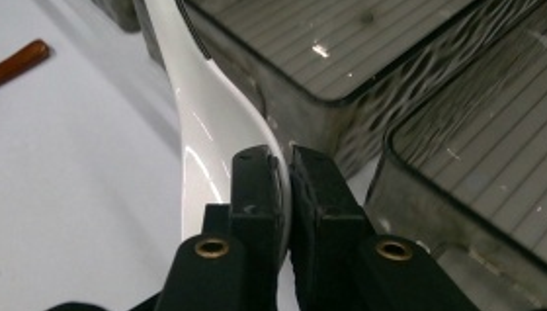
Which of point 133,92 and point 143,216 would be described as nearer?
point 143,216

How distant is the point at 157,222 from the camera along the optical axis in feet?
0.668

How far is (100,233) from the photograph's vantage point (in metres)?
0.199

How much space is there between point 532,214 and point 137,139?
0.658 feet

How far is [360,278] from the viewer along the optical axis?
0.071 metres

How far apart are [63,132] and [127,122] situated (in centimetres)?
3.7

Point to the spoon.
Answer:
(200,98)

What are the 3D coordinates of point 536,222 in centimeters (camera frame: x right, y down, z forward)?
(12.1, 3.1, 20.7)

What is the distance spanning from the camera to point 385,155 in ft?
0.458

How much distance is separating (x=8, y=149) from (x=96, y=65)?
75mm

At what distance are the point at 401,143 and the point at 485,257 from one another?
0.044 meters

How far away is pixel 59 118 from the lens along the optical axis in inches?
9.39

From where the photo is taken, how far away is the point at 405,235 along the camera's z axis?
0.528ft

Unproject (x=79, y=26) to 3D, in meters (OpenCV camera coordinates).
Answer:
(-0.137, -0.091, 0.284)

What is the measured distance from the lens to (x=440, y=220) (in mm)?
138

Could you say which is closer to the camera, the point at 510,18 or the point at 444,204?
the point at 444,204

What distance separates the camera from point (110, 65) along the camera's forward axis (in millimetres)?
262

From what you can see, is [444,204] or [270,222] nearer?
[270,222]
